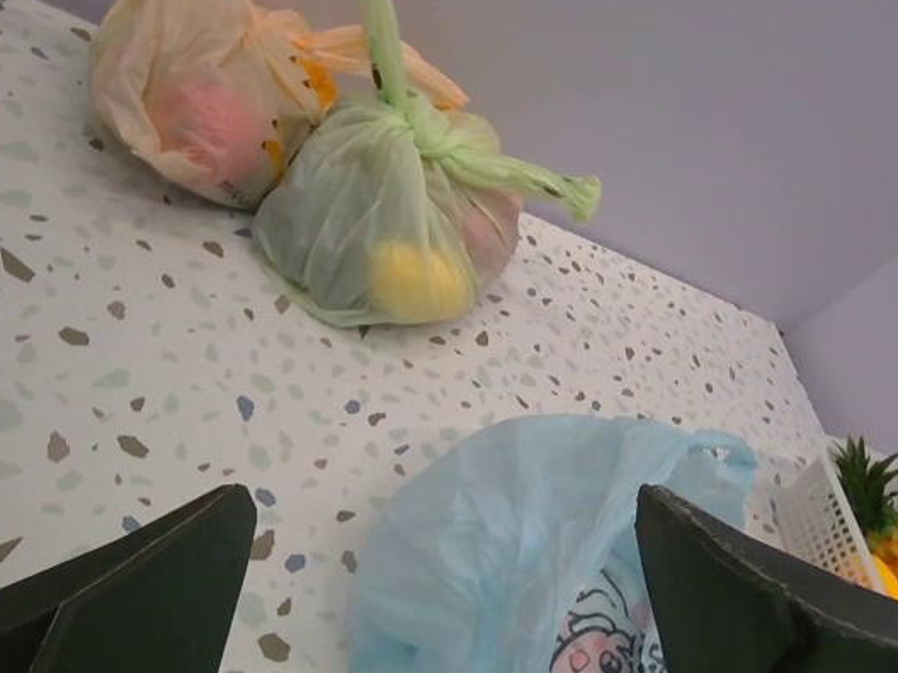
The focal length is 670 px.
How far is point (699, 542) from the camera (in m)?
0.108
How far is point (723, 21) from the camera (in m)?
0.700
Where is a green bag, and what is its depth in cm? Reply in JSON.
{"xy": [386, 225], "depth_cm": 54.1}
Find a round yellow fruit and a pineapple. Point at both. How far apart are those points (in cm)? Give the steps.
Round yellow fruit: at (420, 284), depth ~ 55.1 cm
Pineapple: at (893, 534), depth ~ 70.8 cm
Gap across the image ~ 55.2 cm
Depth gap = 70.8 - 55.1 = 15.7 cm
Straight-line distance = sqrt(gap across the image**2 + depth gap**2) = sqrt(55.2**2 + 15.7**2) = 57.4 cm
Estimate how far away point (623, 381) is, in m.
0.780
